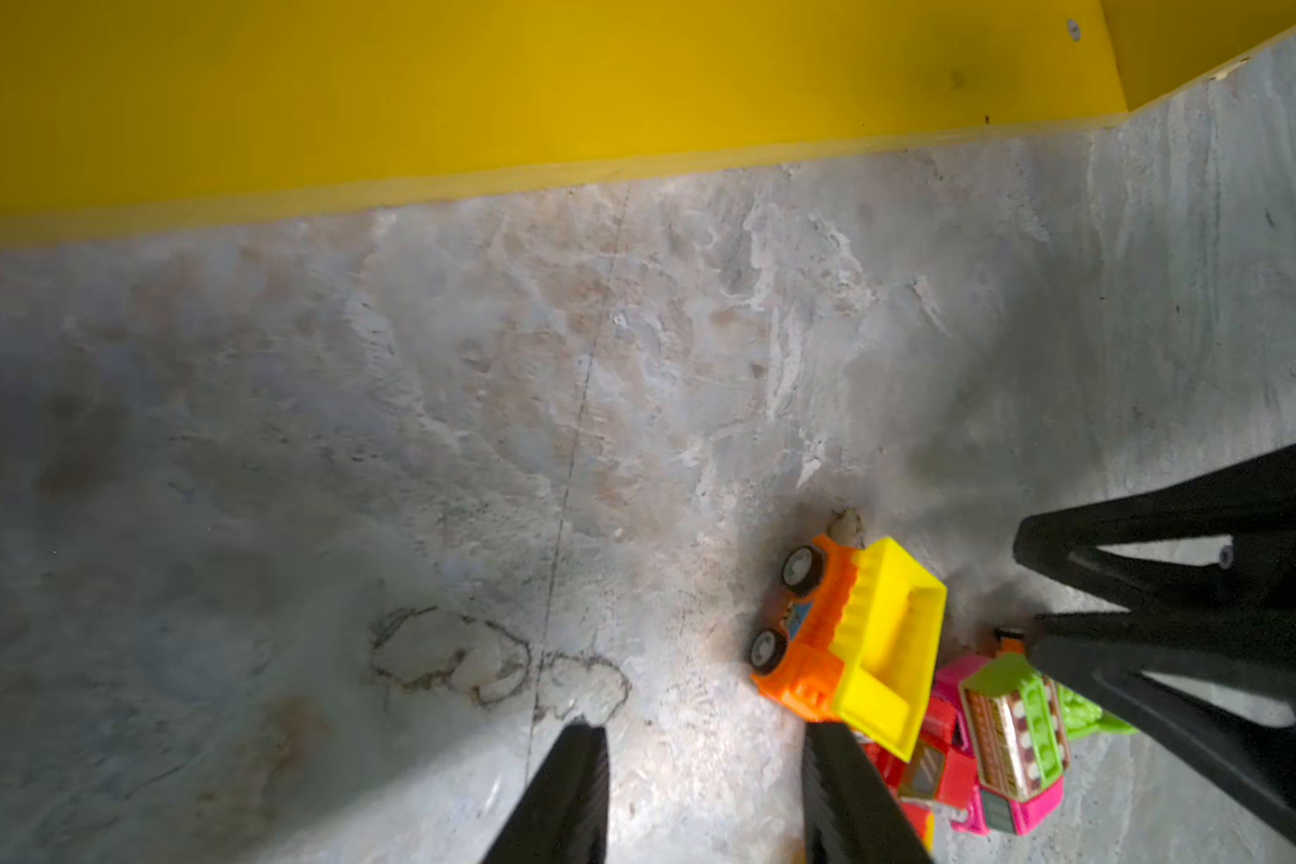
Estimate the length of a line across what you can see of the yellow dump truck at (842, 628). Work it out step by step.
Actual size ≈ 3.9 cm
Endpoints: (785, 606), (934, 664)
Size in pixels = √((934 − 785)² + (664 − 606)²) = 160 px
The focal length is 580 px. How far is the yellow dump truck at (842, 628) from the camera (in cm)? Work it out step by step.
Distance = focal length × actual size / size in pixels = 580 × 3.9 / 160 = 14.1 cm
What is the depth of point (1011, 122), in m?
0.218
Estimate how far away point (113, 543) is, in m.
0.102
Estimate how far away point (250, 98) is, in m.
0.112
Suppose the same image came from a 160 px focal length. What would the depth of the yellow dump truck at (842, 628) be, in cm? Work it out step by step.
Distance = focal length × actual size / size in pixels = 160 × 3.9 / 160 = 3.9 cm
